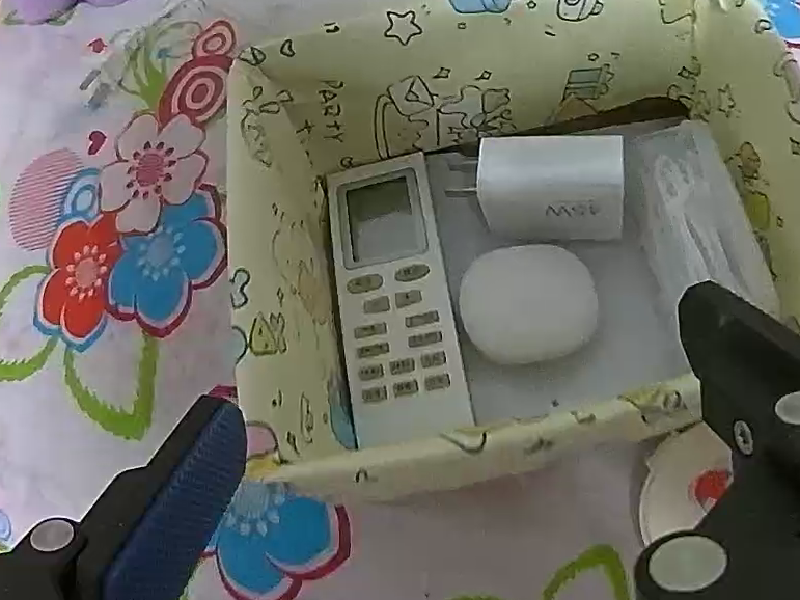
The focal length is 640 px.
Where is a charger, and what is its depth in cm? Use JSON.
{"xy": [551, 186], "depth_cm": 23.9}
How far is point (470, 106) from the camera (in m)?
0.260
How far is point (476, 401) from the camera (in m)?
0.245
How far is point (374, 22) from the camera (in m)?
0.218
